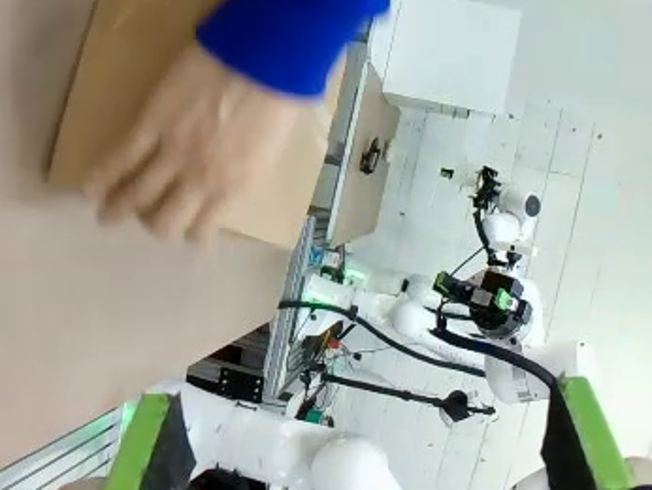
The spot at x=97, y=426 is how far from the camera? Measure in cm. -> Around 86.5 cm.
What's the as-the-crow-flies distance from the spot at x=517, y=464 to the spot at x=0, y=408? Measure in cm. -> Estimated: 334.5 cm.
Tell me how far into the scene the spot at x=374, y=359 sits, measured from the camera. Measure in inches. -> The camera is 121.8 in from the spot at x=374, y=359.
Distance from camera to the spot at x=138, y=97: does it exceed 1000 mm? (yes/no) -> no
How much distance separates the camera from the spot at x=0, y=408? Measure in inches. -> 16.9 in or so.
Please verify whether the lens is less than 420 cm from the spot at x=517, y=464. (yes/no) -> yes
